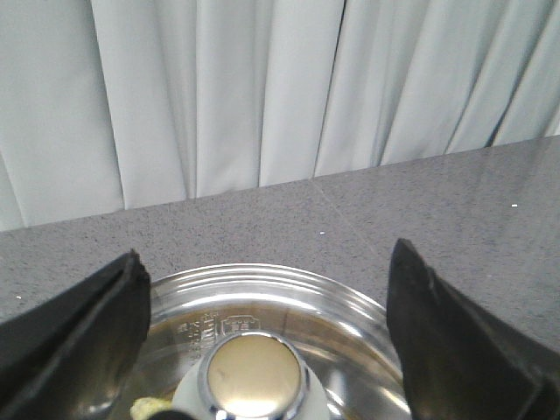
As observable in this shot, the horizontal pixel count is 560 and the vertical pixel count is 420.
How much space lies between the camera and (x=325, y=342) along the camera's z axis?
283 millimetres

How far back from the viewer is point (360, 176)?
26.95 inches

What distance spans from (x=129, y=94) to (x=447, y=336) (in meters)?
0.455

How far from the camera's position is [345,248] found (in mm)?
535

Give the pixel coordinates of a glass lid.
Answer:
(350,316)

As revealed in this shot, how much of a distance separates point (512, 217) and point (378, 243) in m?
0.223

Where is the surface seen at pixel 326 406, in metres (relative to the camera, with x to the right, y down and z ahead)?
(0.020, 0.096, 0.192)

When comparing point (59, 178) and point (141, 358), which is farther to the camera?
point (59, 178)

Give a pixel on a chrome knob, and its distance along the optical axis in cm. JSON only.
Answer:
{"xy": [255, 377], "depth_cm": 16.9}

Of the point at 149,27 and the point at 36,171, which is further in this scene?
the point at 36,171

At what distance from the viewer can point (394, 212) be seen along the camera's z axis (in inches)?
24.00

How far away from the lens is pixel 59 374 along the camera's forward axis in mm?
70

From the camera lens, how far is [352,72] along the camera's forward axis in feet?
1.926

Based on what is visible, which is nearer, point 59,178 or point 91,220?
point 59,178

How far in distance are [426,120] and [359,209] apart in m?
0.209

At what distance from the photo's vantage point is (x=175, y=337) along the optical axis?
27.1cm

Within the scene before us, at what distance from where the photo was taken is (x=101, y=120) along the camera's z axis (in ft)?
1.586

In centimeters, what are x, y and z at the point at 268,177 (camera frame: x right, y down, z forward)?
(-1.9, -2.0, 63.4)

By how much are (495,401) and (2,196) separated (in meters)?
0.542
